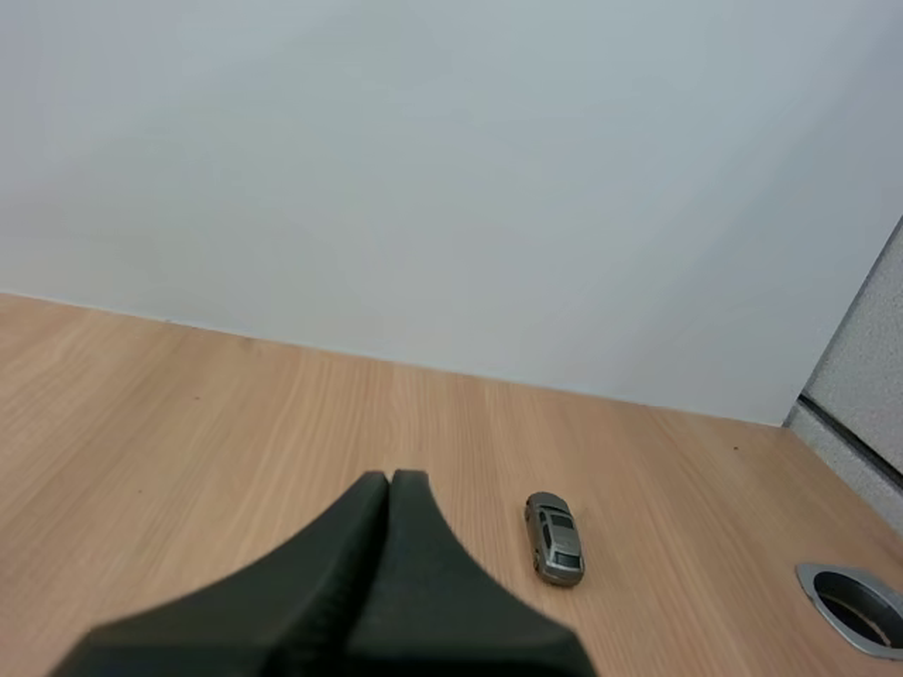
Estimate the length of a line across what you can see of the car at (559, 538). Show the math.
Real size ≈ 2.8 cm
Endpoints: (531, 543), (578, 535)
Size in the image = √((578 − 531)² + (543 − 535)²) = 48 px
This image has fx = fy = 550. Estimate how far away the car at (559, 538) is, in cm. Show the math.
Depth = focal length × real size ÷ size in the image = 550 × 2.8 ÷ 48 = 32.1 cm
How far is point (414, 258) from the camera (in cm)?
46.0
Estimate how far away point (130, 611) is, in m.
0.24
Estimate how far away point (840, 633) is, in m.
0.33
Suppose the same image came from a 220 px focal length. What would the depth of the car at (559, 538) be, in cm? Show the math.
Depth = focal length × real size ÷ size in the image = 220 × 2.8 ÷ 48 = 12.8 cm
